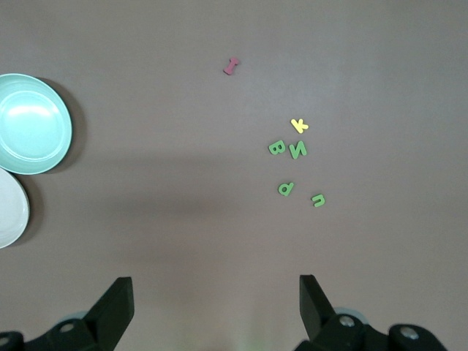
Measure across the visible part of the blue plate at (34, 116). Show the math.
Real size ≈ 18.9 cm
Edge pixels: (35, 78), (35, 173)
Apparent size = 173 − 78 = 95 px
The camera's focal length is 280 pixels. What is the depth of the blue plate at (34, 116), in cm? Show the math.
Depth = focal length × real size / apparent size = 280 × 18.9 / 95 = 55.7 cm
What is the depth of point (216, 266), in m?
0.644
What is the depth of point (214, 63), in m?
0.562
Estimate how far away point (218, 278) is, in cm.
64.9
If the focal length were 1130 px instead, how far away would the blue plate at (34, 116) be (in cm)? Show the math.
Depth = focal length × real size / apparent size = 1130 × 18.9 / 95 = 224.8 cm
